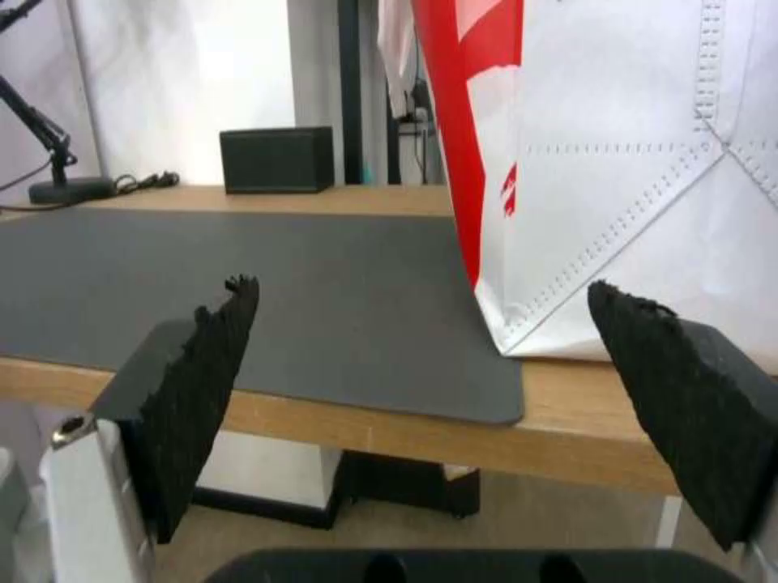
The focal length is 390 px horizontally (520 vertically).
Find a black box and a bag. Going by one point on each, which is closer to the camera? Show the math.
Black box: at (284, 159), depth ≈ 77.5 cm
Bag: at (609, 128), depth ≈ 21.0 cm
Depths: 21.0 < 77.5
Answer: bag
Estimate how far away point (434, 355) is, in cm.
26.8
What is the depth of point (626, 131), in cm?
20.8
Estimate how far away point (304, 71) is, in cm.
91.9
